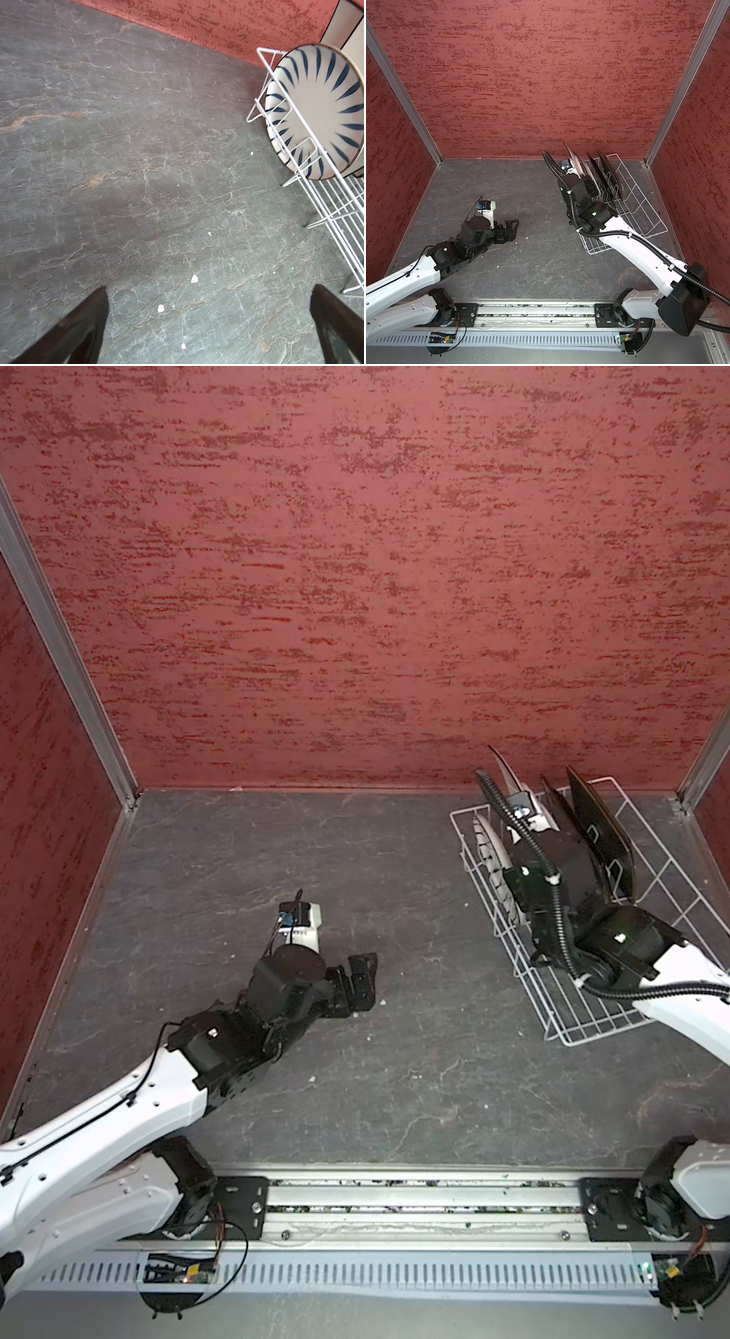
The depth of point (x=42, y=51) is 13.3 inches.
From where the picture was taken, point (x=349, y=47) is about 11.2 inches away.
Point (x=336, y=174) sits 10.1 inches from the camera.
distance from point (x=42, y=51) to point (x=10, y=342) is roughly 13.7 inches
The distance from the camera to point (x=106, y=290) is 9.0 inches.
The distance from the camera to point (x=10, y=342) is 7.7 inches.
In camera coordinates, point (x=48, y=142) has a depth of 11.0 inches.
Point (x=153, y=337) sits 8.7 inches from the camera.
